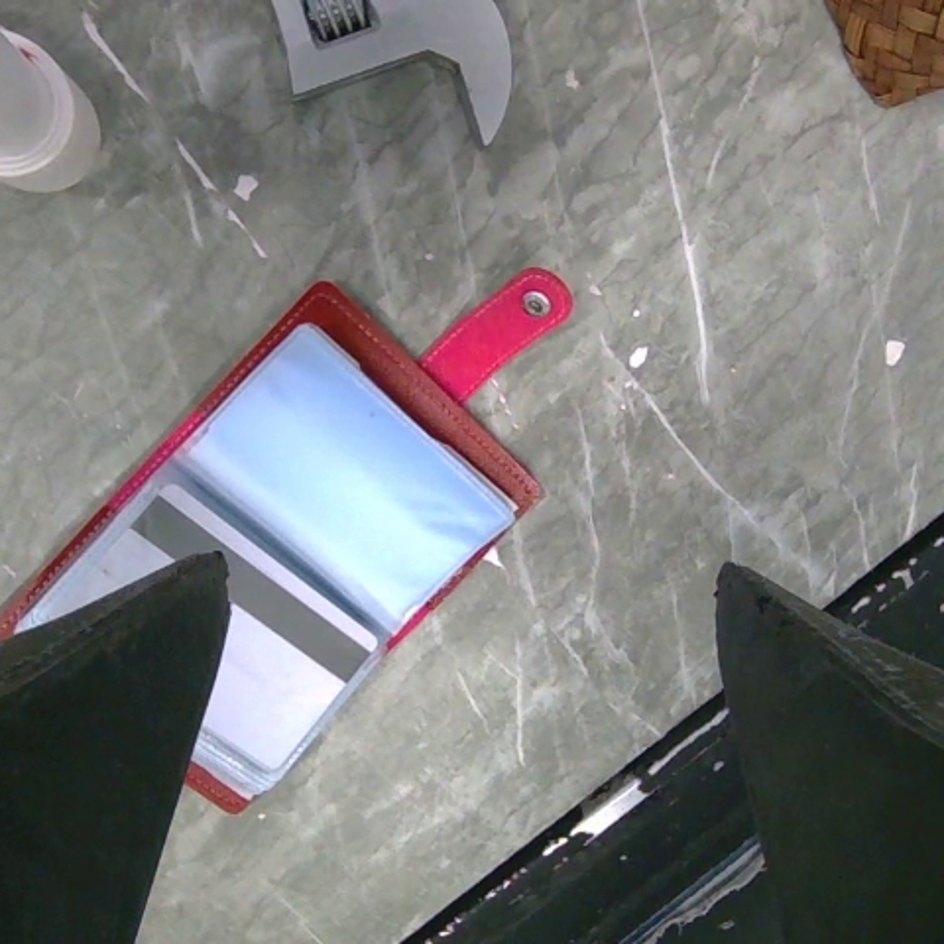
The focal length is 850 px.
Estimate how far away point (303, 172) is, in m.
0.264
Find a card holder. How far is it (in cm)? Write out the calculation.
Position in the image: (329, 437)
Opposite edges: (205, 396), (431, 606)
Apparent size = sqrt((431 - 205)^2 + (606 - 396)^2) = 309 px
Real size: about 10.2 cm
Distance from the camera = focal length * real size / apparent size = 850 * 10.2 / 309 = 28.1 cm
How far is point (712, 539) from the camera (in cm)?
32.7
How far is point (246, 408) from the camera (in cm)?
26.2
